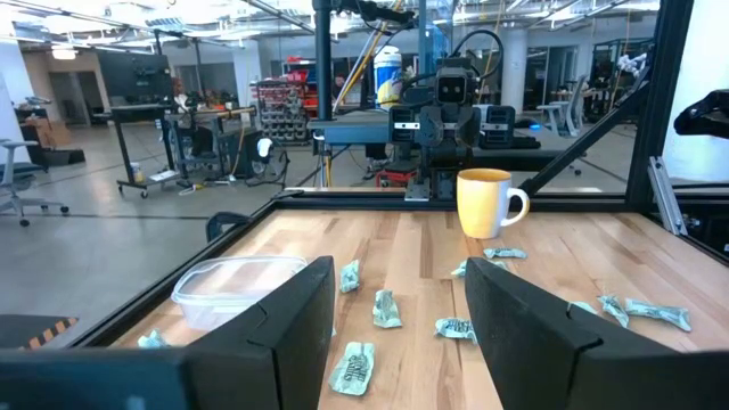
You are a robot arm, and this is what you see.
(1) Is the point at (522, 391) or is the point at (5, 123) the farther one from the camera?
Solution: point at (5, 123)
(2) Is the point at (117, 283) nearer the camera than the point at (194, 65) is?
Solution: Yep
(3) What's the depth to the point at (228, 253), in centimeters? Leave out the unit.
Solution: 47
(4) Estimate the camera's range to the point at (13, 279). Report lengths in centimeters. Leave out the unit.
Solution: 197
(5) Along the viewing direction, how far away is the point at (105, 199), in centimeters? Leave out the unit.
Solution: 304
